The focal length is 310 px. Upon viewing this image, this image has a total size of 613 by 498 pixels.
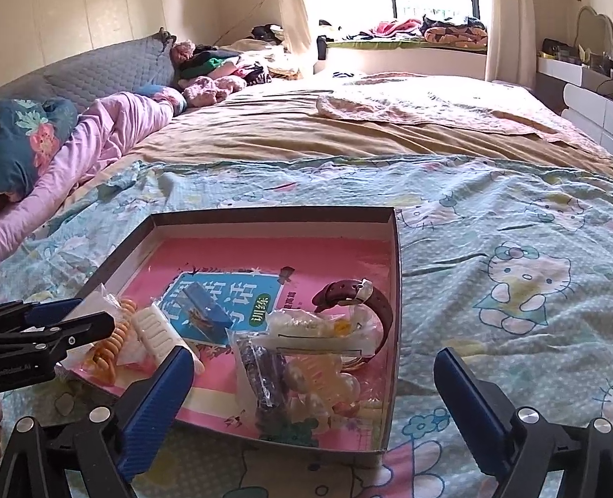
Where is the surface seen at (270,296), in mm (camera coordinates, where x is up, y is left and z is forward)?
(-41, 31, 263)

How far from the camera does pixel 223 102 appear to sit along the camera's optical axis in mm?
1353

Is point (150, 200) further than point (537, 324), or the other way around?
point (150, 200)

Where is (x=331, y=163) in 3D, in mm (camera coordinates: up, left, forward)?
(139, -40, 485)

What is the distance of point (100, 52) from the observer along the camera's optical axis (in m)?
1.282

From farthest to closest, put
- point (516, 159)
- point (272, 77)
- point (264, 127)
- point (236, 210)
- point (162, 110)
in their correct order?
point (272, 77)
point (162, 110)
point (264, 127)
point (516, 159)
point (236, 210)

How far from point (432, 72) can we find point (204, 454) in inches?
113.52

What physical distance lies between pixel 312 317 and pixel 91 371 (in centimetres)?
19.6

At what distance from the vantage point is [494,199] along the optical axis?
0.335 metres

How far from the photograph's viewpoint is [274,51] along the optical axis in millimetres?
2038

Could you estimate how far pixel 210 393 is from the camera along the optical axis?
195 mm

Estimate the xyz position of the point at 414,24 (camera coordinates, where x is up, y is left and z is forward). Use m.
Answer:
(2.175, -1.003, 2.202)

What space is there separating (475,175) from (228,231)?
1.143ft

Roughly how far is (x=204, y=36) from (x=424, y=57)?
6.403ft

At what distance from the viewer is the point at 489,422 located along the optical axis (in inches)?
2.43

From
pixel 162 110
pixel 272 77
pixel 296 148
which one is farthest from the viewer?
pixel 272 77

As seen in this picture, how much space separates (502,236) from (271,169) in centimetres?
38.6

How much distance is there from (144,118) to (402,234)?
3.740ft

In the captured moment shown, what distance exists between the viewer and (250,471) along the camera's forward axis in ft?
0.488

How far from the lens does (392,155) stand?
0.471 m

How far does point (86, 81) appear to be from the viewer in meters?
1.194

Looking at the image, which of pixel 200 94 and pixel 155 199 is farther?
pixel 200 94

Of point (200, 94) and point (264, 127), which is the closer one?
point (264, 127)
